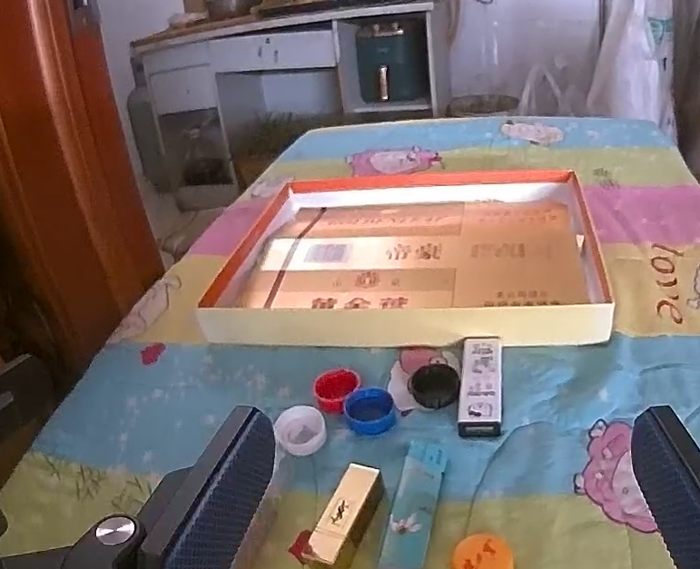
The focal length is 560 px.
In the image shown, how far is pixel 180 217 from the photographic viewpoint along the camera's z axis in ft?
7.59

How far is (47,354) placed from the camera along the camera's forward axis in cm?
39.8

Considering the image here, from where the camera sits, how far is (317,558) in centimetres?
24.2

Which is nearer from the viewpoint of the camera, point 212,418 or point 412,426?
point 412,426

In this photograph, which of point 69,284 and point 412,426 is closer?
point 412,426

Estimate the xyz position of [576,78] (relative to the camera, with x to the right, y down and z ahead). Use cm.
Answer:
(86.7, -81.7, 196.9)

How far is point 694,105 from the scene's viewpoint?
56.63 inches

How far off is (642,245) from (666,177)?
0.565ft

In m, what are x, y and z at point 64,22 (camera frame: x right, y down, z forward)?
(-0.242, -0.204, 0.377)

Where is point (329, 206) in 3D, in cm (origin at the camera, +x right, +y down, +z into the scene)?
(-2.3, -8.1, 58.7)

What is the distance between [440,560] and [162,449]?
0.19 m

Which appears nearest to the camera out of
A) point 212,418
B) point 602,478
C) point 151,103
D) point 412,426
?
point 602,478

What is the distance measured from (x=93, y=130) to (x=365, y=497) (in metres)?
0.37

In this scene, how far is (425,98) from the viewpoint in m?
1.89

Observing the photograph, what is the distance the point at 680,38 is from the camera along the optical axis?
1.40 meters

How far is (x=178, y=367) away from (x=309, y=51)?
1.64m

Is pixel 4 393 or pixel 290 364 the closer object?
pixel 4 393

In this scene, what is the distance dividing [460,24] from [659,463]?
221.6 centimetres

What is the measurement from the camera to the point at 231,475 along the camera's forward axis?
9.9 cm

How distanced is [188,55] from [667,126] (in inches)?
66.49

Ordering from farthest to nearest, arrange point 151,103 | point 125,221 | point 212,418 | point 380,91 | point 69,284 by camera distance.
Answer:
1. point 151,103
2. point 380,91
3. point 125,221
4. point 69,284
5. point 212,418

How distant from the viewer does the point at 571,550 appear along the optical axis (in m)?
0.23

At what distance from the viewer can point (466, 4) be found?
196.5cm
